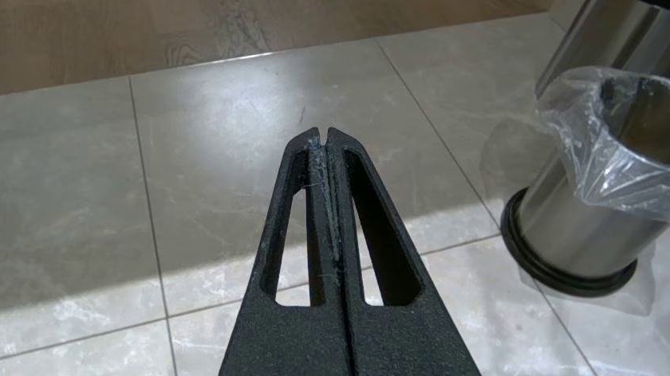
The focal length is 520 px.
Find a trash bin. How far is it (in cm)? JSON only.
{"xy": [641, 171], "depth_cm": 63.2}
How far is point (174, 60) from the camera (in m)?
1.25
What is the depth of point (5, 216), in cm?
93.2
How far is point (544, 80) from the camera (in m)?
1.18
